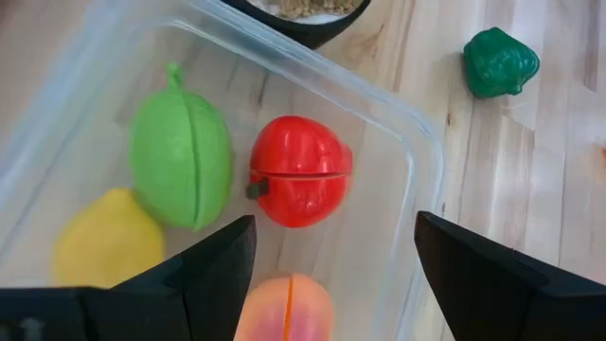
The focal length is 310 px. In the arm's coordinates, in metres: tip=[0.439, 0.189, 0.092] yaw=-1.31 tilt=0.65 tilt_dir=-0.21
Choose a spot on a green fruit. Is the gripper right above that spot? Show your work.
Green fruit: at (180, 137)
Spot straight below the gripper: (290, 232)
Offset right in the picture ~ -0.057 m
Offset up in the picture ~ 0.040 m
Picture right, in the arm's axes = (cos(yaw), sin(yaw)) = (cos(-1.31), sin(-1.31)) = (0.258, -0.966)
Picture up, in the arm's axes = (-sin(yaw), cos(yaw)) = (0.966, 0.258)
Move = offset right * picture right + offset up * picture up = -0.057 * (0.258, -0.966) + 0.040 * (0.966, 0.258) = (0.024, 0.065) m
New position = tip + move = (0.439, 0.189) + (0.024, 0.065) = (0.463, 0.254) m
Distance to move = sqrt(0.024**2 + 0.065**2) = 0.069 m
Lined up (within 0.02 m)? 0.069 >= 0.02, so no
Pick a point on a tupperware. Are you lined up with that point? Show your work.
Tupperware: at (258, 75)
Spot straight below the gripper: (290, 232)
Offset right in the picture ~ -0.016 m
Offset up in the picture ~ 0.104 m
Picture right, in the arm's axes = (cos(yaw), sin(yaw)) = (cos(-1.31), sin(-1.31)) = (0.258, -0.966)
Picture up, in the arm's axes = (-sin(yaw), cos(yaw)) = (0.966, 0.258)
Move = offset right * picture right + offset up * picture up = -0.016 * (0.258, -0.966) + 0.104 * (0.966, 0.258) = (0.096, 0.042) m
New position = tip + move = (0.439, 0.189) + (0.096, 0.042) = (0.535, 0.231) m
Distance to move = sqrt(0.096**2 + 0.042**2) = 0.105 m
Lined up (within 0.02 m)? 0.105 >= 0.02, so no
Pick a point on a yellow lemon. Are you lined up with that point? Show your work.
Yellow lemon: at (110, 242)
Spot straight below the gripper: (290, 232)
Offset right in the picture ~ -0.081 m
Offset up in the picture ~ -0.006 m
Picture right, in the arm's axes = (cos(yaw), sin(yaw)) = (cos(-1.31), sin(-1.31)) = (0.258, -0.966)
Picture up, in the arm's axes = (-sin(yaw), cos(yaw)) = (0.966, 0.258)
Move = offset right * picture right + offset up * picture up = -0.081 * (0.258, -0.966) + (-0.006) * (0.966, 0.258) = (-0.027, 0.077) m
New position = tip + move = (0.439, 0.189) + (-0.027, 0.077) = (0.412, 0.266) m
Distance to move = sqrt((-0.027)**2 + 0.077**2) = 0.082 m
Lined up (within 0.02 m)? 0.082 >= 0.02, so no
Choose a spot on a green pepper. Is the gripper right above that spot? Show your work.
Green pepper: at (502, 61)
Spot straight below the gripper: (290, 232)
Offset right in the picture ~ 0.169 m
Offset up in the picture ~ 0.133 m
Picture right, in the arm's axes = (cos(yaw), sin(yaw)) = (cos(-1.31), sin(-1.31)) = (0.258, -0.966)
Picture up, in the arm's axes = (-sin(yaw), cos(yaw)) = (0.966, 0.258)
Move = offset right * picture right + offset up * picture up = 0.169 * (0.258, -0.966) + 0.133 * (0.966, 0.258) = (0.172, -0.129) m
New position = tip + move = (0.439, 0.189) + (0.172, -0.129) = (0.611, 0.060) m
Distance to move = sqrt(0.172**2 + (-0.129)**2) = 0.215 m
Lined up (within 0.02 m)? 0.215 >= 0.02, so no
